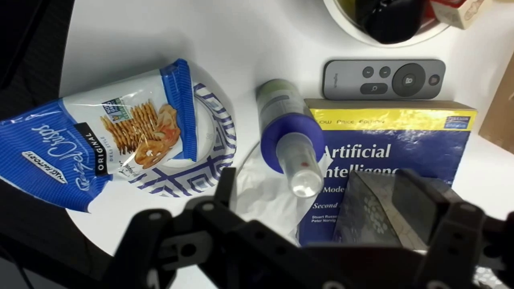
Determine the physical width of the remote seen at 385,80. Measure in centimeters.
4.5 cm

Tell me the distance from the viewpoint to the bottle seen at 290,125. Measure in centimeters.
21.6 cm

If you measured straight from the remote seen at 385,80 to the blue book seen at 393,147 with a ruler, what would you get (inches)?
3.0 in

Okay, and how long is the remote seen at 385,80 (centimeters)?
13.9 cm

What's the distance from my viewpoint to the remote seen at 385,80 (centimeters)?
33.5 cm

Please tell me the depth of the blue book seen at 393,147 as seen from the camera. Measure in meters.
0.332 m

